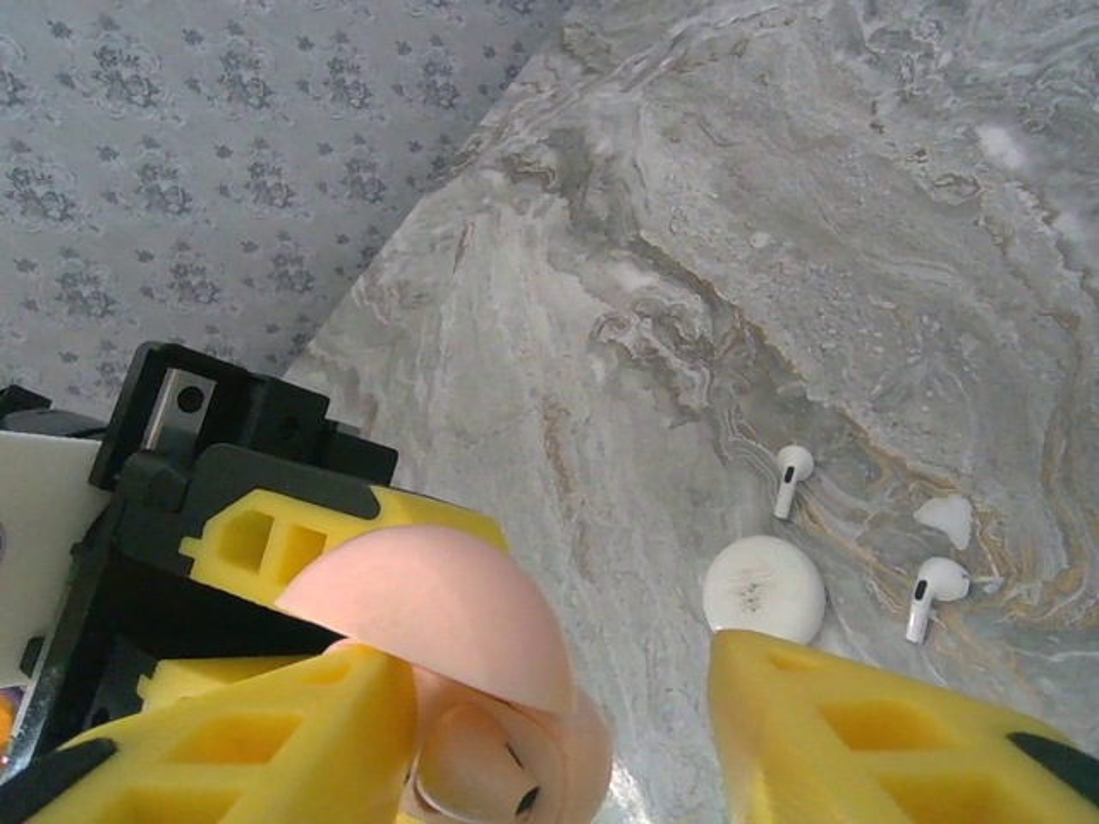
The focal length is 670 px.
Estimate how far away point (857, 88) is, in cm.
37.1
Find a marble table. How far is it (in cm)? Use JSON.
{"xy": [687, 206], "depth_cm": 41.2}
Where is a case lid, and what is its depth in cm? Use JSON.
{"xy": [430, 601], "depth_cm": 8.4}
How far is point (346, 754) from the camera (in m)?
0.069
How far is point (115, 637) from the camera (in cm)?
13.1
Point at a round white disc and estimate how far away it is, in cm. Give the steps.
Pixel: (765, 587)
Opposite edges: (705, 578), (825, 596)
Apparent span = √((825 − 705)² + (596 − 578)²) = 121 px
Real span ≈ 4.8 cm
Distance = focal length × real span ÷ apparent span = 670 × 4.8 ÷ 121 = 26.6 cm
